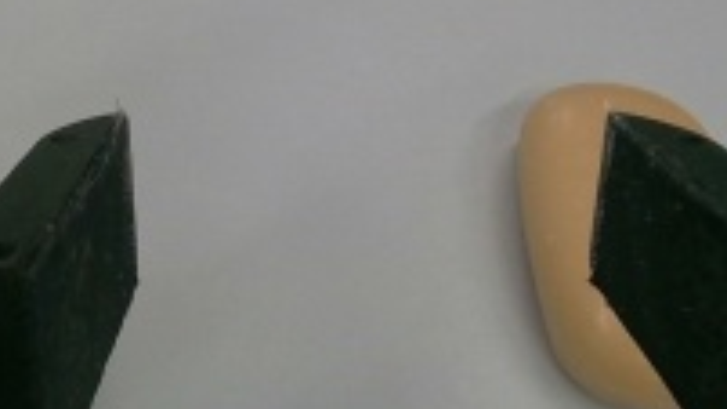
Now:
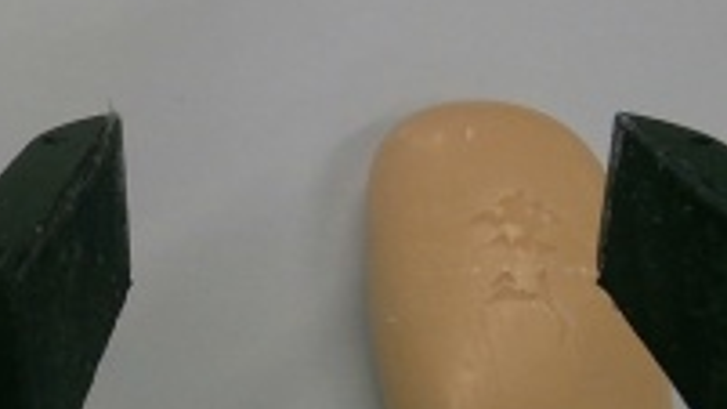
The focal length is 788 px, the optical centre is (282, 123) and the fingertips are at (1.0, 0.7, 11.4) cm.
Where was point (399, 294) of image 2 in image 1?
[555, 220]
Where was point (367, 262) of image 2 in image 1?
[522, 200]
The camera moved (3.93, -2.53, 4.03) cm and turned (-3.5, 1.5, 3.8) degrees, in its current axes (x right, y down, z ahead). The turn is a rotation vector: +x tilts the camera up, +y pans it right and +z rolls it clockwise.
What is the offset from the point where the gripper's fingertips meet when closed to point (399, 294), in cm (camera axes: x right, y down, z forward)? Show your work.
In image 1: (555, 220)
Lens distortion: small
Corrected for the turn = (555, 220) rotated by (3.5, -1.5, -3.8) degrees = (535, 154)
Disparity in y = 154 - 294 = -140 px
Pixels from centre = 154 - 123 = 31 px
Depth = (focal length * move down - pixels from centre * move ahead) / disparity = (788 * (-2.53) - 31 * 4.03) / (-140) = (-1993.64 - 124.93) / (-140) = -2118.57 / (-140) = 15.1 cm
Right of the camera = (x - centre x) * depth / focal length = (399 - 282) * 15.1 / 788 = 2.2 cm
Down from the camera = (y - centre y) * depth / focal length = (294 - 123) * 15.1 / 788 = 3.3 cm
From the fingertips = (right, down, depth) - fingertips = (2.2, 3.3, 15.1) - (1.0, 0.7, 11.4) = (1.2, 2.6, 3.7) cm
Is that point where the fingertips would close? no
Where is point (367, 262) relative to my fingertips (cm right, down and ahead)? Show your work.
In image 1: (522, 200)
Lens distortion: small
Corrected for the turn = (522, 200) rotated by (3.5, -1.5, -3.8) degrees = (502, 136)
Disparity in x = 502 - 367 = 135 px
Pixels from centre = 502 - 282 = 220 px
Depth = (focal length * move right - pixels from centre * move ahead) / disparity = (788 * 3.93 - 220 * 4.03) / 135 = (3096.84 - 886.6) / 135 = 2210.24 / 135 = 16.4 cm
Right of the camera = (x - centre x) * depth / focal length = (367 - 282) * 16.4 / 788 = 1.8 cm
Down from the camera = (y - centre y) * depth / focal length = (262 - 123) * 16.4 / 788 = 2.9 cm
From the fingertips = (right, down, depth) - fingertips = (1.8, 2.9, 16.4) - (1.0, 0.7, 11.4) = (0.8, 2.2, 5.0) cm
Is that point where the fingertips would close? no
